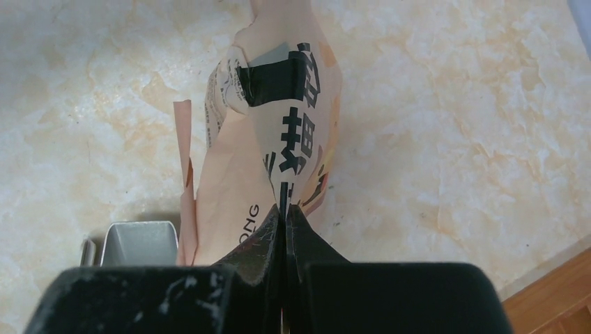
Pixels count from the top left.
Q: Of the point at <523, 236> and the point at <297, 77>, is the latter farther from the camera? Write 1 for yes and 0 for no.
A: 0
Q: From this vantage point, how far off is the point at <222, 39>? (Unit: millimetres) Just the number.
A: 295
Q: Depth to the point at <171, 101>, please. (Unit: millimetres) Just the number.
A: 289
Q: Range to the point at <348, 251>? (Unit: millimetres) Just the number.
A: 310
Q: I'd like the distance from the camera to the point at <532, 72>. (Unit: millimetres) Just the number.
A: 338
